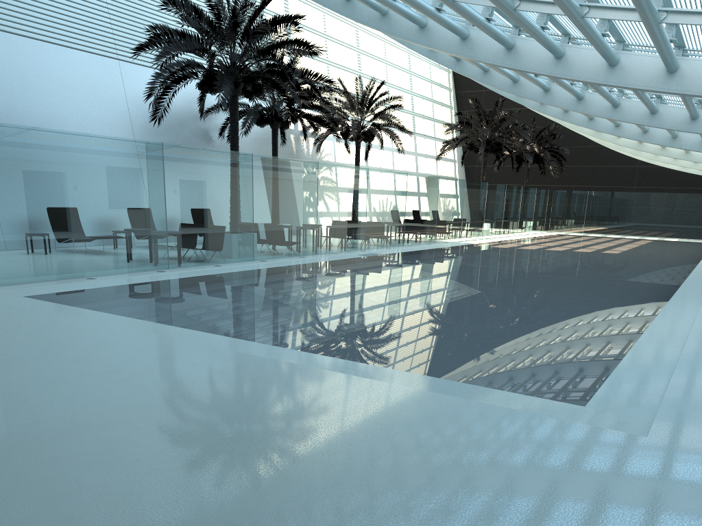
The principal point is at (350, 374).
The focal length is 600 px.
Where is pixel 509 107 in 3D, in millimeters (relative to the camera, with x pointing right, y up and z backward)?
(10797, 18131, -40662)

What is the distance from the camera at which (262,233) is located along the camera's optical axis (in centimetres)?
1573

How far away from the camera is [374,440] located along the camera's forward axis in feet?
13.9

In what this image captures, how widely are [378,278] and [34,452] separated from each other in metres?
10.2

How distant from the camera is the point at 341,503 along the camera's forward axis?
3.34 metres

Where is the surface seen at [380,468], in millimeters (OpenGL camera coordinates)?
(185, -602, -3794)

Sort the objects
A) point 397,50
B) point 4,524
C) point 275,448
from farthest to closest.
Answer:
point 397,50, point 275,448, point 4,524

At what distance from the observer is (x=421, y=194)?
23.1 meters

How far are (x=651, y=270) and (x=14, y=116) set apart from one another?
1833 cm

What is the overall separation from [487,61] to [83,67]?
13085 mm

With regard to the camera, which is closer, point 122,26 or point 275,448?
point 275,448

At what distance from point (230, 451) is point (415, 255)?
53.9ft

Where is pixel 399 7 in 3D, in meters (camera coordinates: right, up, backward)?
(0.88, 6.71, -10.92)

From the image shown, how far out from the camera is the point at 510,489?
3.58 metres

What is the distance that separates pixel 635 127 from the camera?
2084 cm

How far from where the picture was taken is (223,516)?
125 inches

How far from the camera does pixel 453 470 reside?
381 cm

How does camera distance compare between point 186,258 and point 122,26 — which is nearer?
point 186,258

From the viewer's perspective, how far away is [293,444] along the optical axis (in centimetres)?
412

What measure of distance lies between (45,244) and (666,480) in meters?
10.7

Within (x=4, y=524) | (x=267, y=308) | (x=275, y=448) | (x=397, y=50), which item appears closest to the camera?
(x=4, y=524)

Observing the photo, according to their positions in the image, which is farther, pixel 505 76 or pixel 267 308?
pixel 505 76

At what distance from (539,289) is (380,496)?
33.4 feet
